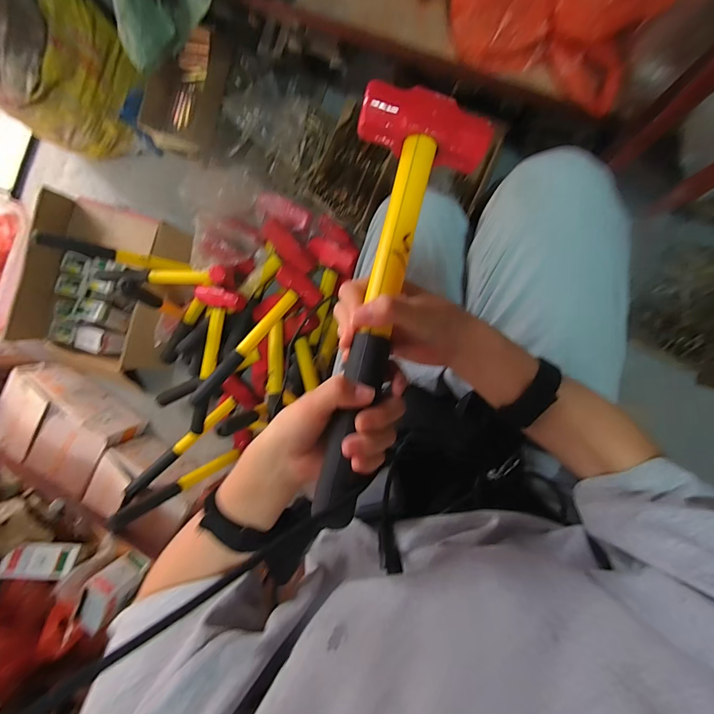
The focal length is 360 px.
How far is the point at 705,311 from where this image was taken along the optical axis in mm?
679

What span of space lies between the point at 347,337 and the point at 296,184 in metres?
0.71

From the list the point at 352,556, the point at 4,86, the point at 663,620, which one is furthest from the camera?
the point at 4,86

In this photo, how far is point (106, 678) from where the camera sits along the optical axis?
0.24 meters

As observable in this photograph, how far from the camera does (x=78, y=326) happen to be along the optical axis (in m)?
0.90

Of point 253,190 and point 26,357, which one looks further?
point 26,357

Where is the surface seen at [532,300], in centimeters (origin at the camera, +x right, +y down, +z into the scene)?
(16.5, -5.3, 34.0)

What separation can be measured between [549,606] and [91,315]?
104.8 centimetres

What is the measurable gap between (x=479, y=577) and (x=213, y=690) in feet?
0.57

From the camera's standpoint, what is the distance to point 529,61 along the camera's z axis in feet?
1.58

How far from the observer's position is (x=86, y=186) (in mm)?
981

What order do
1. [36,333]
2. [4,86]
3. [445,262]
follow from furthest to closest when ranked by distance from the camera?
[36,333], [4,86], [445,262]

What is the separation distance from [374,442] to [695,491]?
248 millimetres

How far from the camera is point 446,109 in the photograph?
0.949 feet

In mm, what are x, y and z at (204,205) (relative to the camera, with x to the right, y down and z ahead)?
(-337, -334, 797)

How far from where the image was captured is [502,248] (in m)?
0.35

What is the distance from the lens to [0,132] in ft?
3.57

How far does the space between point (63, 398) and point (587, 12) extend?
117.6cm

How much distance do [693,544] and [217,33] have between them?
1.04m

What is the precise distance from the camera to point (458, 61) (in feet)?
1.66

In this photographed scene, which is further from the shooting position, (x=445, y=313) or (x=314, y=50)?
(x=314, y=50)

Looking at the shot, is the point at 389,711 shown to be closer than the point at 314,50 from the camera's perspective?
Yes

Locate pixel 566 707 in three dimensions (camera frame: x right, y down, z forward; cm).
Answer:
(9.6, 16.0, 16.5)
